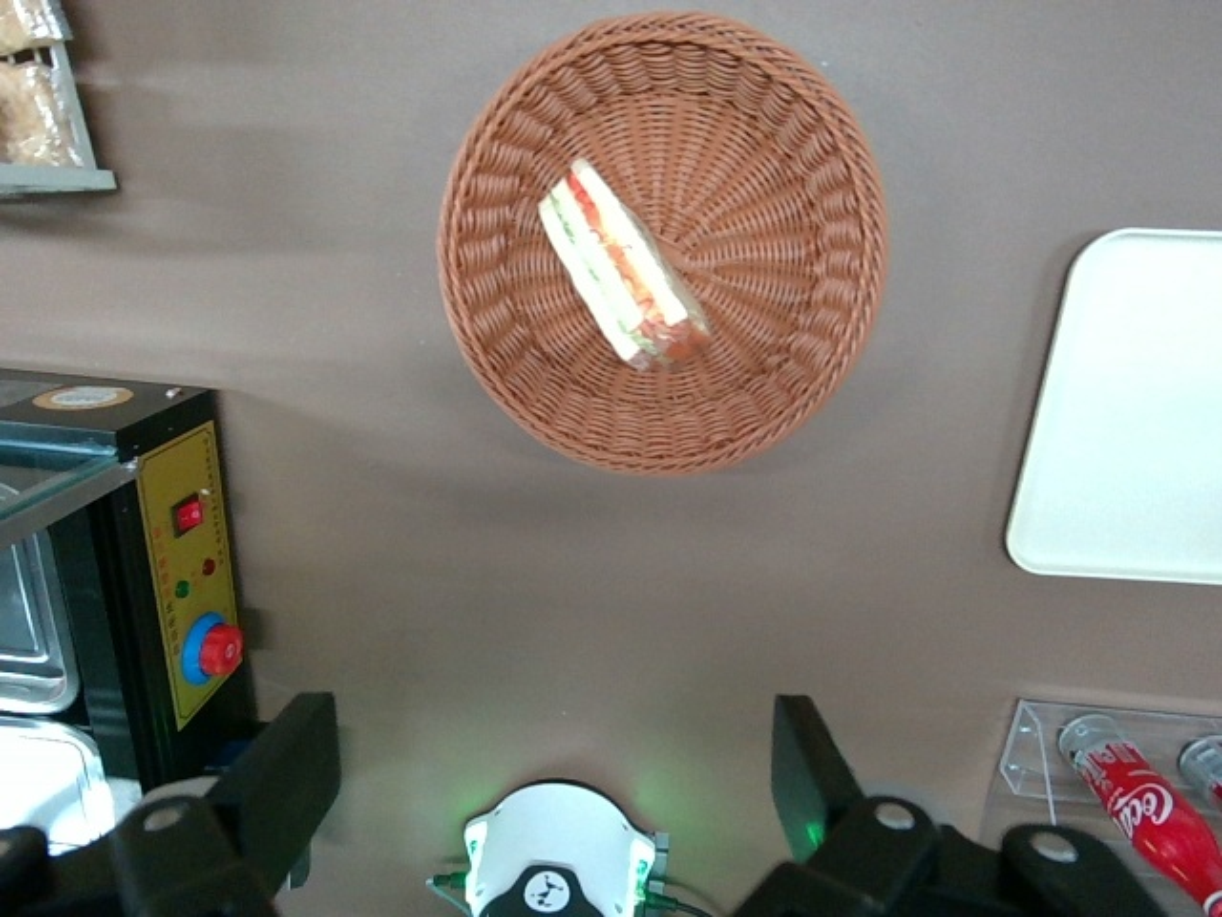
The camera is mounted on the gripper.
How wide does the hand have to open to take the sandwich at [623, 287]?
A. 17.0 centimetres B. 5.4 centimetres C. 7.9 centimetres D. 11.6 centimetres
B. 5.4 centimetres
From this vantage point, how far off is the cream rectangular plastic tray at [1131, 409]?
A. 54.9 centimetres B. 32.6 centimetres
A. 54.9 centimetres
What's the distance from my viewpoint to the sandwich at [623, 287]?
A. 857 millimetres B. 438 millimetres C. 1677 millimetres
B. 438 millimetres
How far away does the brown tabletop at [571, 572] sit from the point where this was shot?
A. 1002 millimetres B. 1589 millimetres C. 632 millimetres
C. 632 millimetres
